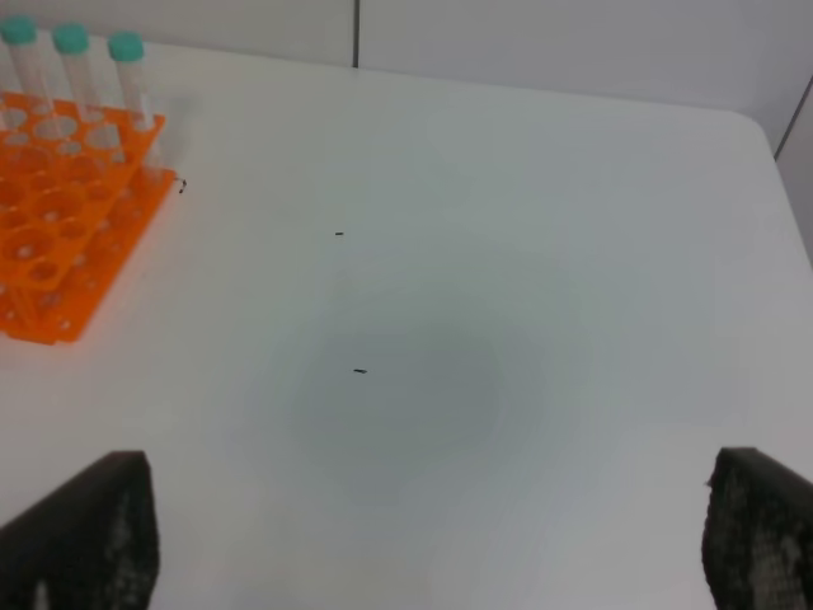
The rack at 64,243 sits 39.3cm from the gripper's fingertips.
